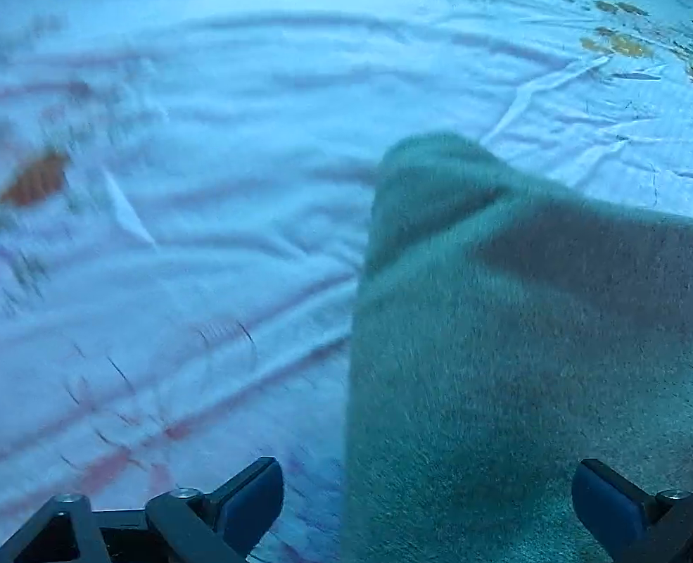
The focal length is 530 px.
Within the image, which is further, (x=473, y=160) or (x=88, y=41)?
(x=88, y=41)

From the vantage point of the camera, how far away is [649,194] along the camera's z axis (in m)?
0.323

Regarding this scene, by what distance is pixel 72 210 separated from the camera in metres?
0.295

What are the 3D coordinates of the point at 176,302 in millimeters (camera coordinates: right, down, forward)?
(-82, 8, 245)

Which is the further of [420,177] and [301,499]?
[420,177]

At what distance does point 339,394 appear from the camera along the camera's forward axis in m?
0.212

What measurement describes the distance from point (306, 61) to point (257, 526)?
1.212 feet

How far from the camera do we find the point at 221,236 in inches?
10.85

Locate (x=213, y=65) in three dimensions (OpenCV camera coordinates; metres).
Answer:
(-0.115, -0.180, 0.403)

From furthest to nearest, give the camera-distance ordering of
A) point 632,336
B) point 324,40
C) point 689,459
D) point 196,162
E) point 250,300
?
1. point 324,40
2. point 196,162
3. point 250,300
4. point 632,336
5. point 689,459

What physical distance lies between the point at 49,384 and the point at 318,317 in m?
0.132

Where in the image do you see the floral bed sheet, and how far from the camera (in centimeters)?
[218,99], 36.8 centimeters

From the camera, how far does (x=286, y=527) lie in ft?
0.574

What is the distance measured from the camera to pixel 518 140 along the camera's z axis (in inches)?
13.49

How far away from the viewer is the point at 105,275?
25.8cm

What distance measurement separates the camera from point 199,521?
8.6cm

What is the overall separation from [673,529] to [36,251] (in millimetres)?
321

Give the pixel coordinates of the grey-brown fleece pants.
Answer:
[570,345]

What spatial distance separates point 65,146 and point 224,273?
0.197 metres
